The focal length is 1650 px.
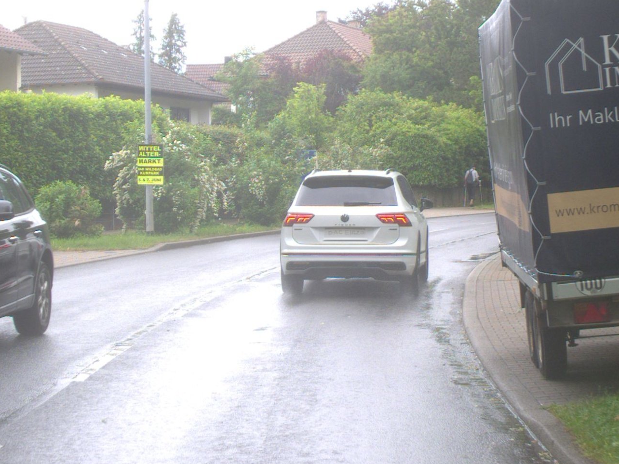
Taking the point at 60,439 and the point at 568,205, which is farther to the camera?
the point at 568,205

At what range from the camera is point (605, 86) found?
10854 millimetres

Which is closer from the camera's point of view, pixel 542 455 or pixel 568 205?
pixel 542 455

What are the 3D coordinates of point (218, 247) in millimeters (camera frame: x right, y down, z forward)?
(-1879, 311, 33920)

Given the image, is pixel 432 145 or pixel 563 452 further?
pixel 432 145

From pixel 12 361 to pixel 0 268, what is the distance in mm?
813

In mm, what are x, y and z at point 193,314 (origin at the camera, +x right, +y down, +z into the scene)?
(-1304, 925, 18534)

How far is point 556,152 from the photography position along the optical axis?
10.9 m

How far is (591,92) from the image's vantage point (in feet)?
35.8

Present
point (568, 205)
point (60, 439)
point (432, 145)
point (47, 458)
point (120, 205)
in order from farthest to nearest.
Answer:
1. point (432, 145)
2. point (120, 205)
3. point (568, 205)
4. point (60, 439)
5. point (47, 458)

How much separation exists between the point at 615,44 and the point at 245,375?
397 centimetres

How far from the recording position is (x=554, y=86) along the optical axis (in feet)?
35.8

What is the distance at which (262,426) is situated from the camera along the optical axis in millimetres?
10257

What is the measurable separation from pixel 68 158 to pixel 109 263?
37.8 feet

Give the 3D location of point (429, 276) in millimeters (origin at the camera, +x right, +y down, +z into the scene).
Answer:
(1727, 641, 23850)

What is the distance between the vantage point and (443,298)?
21.2 meters

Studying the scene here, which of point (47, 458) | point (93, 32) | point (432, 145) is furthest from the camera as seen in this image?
point (93, 32)

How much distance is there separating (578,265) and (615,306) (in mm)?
360

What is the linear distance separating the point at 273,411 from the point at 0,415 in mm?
1823

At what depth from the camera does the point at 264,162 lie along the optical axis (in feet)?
161

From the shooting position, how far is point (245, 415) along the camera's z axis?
427 inches

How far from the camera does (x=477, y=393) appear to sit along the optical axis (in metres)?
12.3

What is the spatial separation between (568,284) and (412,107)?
5494 cm
